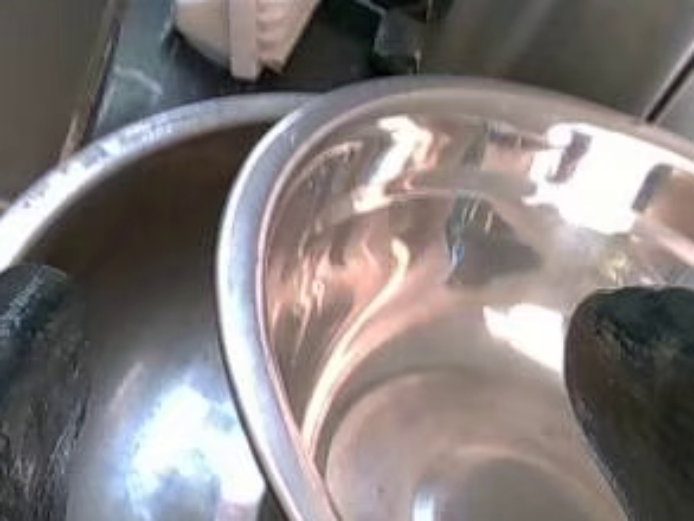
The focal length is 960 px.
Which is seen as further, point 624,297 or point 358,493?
point 358,493

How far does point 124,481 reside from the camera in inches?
5.97

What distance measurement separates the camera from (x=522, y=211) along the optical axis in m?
0.181

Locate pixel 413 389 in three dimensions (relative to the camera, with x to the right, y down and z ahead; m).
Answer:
(0.011, 0.023, 0.174)

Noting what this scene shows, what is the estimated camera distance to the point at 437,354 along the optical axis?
17.7cm

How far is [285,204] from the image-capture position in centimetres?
14.2

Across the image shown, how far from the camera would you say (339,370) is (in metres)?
0.166

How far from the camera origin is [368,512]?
16.0 cm

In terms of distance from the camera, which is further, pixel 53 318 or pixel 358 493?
pixel 358 493

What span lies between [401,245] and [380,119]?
0.024 metres

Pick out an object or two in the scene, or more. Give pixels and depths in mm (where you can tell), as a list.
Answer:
- shiny steel bowl [555, 451]
- larger steel bowl [126, 498]: 150 mm

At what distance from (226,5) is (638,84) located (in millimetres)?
103

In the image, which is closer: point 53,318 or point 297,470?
point 53,318

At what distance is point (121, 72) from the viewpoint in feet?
0.773

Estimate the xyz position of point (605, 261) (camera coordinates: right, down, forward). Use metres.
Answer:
(0.047, 0.000, 0.186)

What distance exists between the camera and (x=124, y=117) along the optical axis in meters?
0.222

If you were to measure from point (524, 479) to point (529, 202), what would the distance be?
50mm
